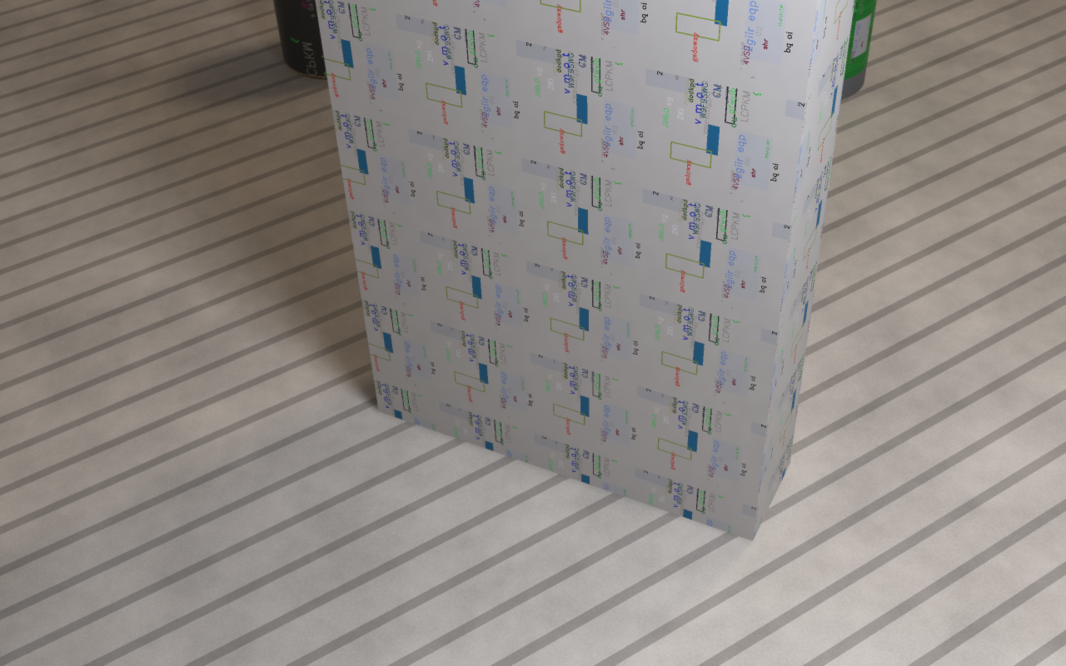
How far is the surface at (753, 424) from the surface at (286, 509)? Roughly 22.6 centimetres.
Where along the depth axis is the surface at (383, 250), counting from the camera? Depth: 59.8 centimetres.
When you look at this picture and think about how far things are from the camera, which would you say is nearer, the surface at (347, 259) or the surface at (753, 424)? That's the surface at (753, 424).
Tell me the distance from the camera to the surface at (460, 628). About 57.4 centimetres.
